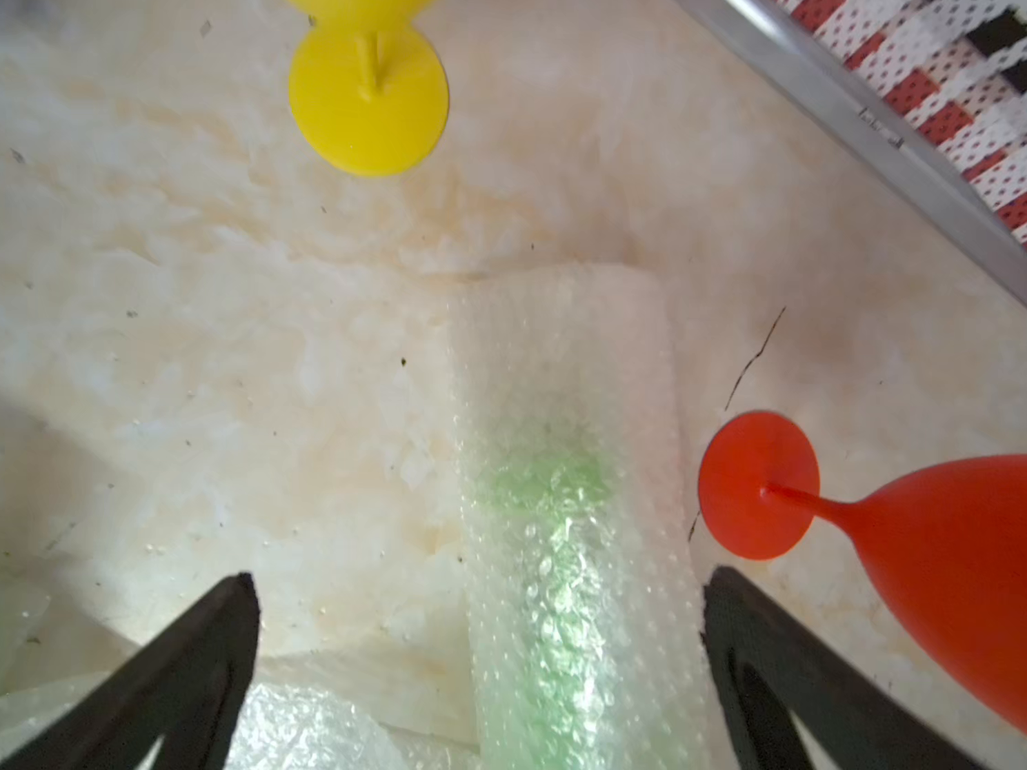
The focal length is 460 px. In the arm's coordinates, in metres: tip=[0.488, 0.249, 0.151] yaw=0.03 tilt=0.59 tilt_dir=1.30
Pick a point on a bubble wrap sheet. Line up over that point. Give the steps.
Bubble wrap sheet: pixel (585, 613)
Where the gripper would land: (422, 487)
Offset right in the image ≈ 0.049 m
Offset up in the image ≈ -0.026 m
Image right, in the arm's axes = (cos(yaw), sin(yaw)) = (cos(0.03), sin(0.03)) = (1.000, 0.030)
Image up, in the arm's axes = (-sin(yaw), cos(yaw)) = (-0.030, 1.000)
Move = offset right · image right + offset up · image up = 0.049 · (1.000, 0.030) + (-0.026) · (-0.030, 1.000) = (0.050, -0.025) m
Goal = tip + move = (0.488, 0.249) + (0.050, -0.025) = (0.538, 0.224) m
Distance to move = √(0.050² + (-0.025)²) = 0.056 m
Lined up to begin with (within 0.02 m)? 0.056 ≥ 0.02, so no
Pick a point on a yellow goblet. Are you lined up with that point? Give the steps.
Yellow goblet: pixel (369, 90)
Where the gripper would land: (422, 487)
Offset right in the image ≈ -0.031 m
Offset up in the image ≈ 0.178 m
Image right, in the arm's axes = (cos(yaw), sin(yaw)) = (cos(0.03), sin(0.03)) = (1.000, 0.030)
Image up, in the arm's axes = (-sin(yaw), cos(yaw)) = (-0.030, 1.000)
Move = offset right · image right + offset up · image up = -0.031 · (1.000, 0.030) + 0.178 · (-0.030, 1.000) = (-0.036, 0.177) m
Goal = tip + move = (0.488, 0.249) + (-0.036, 0.177) = (0.452, 0.426) m
Distance to move = √((-0.036)² + 0.177²) = 0.181 m
Lined up (within 0.02 m)? 0.181 ≥ 0.02, so no
